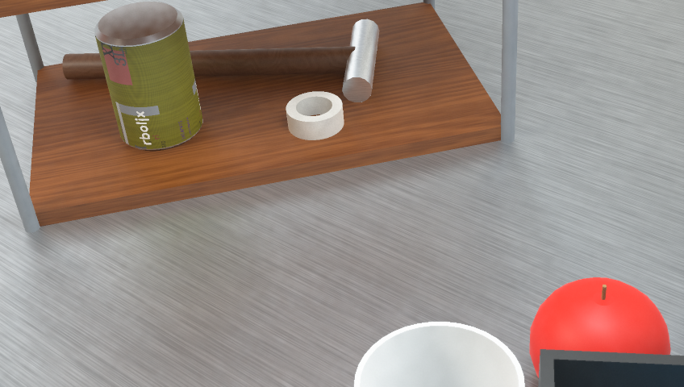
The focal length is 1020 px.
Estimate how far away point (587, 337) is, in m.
0.592
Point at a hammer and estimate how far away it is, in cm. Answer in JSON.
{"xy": [272, 62], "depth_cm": 95.6}
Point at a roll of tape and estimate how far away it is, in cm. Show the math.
Pixel: (318, 123)
Edges: (287, 119), (342, 112)
Size in the image = sqrt((342 - 287)**2 + (119 - 112)**2) = 55 px
Real size ~ 4.8 cm
Depth = focal length * real size / size in the image = 1020 * 4.8 / 55 = 89.0 cm
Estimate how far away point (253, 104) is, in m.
0.934
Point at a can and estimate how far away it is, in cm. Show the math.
Pixel: (149, 75)
Edges: (108, 86), (192, 65)
Size in the image = sqrt((192 - 108)**2 + (86 - 65)**2) = 87 px
Real size ~ 7.2 cm
Depth = focal length * real size / size in the image = 1020 * 7.2 / 87 = 84.4 cm
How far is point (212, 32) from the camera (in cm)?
108.5
